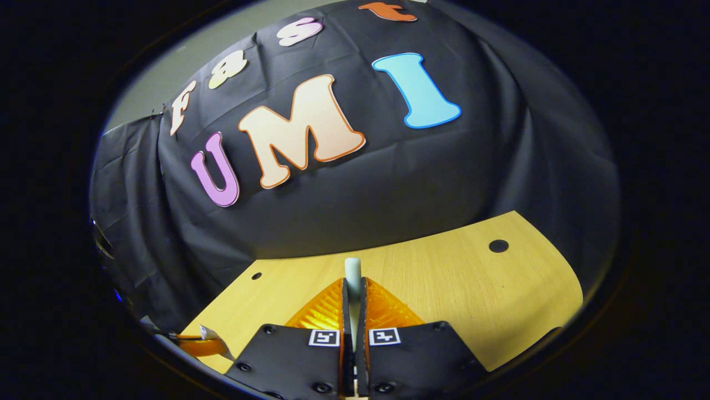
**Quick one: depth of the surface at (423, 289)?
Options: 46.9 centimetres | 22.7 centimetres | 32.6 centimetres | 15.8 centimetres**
32.6 centimetres

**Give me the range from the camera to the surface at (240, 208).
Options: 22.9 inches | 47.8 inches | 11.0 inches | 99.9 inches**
22.9 inches

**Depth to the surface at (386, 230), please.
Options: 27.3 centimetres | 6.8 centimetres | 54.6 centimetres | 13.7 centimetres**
54.6 centimetres

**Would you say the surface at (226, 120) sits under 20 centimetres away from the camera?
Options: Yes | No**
No

